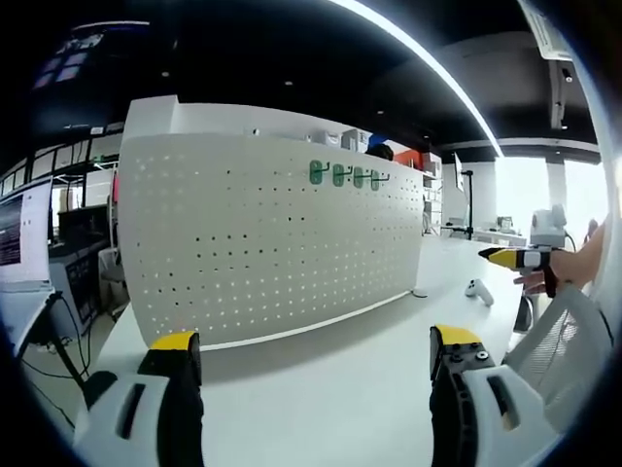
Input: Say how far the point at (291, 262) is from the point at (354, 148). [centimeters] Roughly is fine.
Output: 284
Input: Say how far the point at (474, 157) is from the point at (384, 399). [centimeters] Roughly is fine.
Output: 588
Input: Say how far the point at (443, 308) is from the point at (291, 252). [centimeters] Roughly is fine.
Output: 43
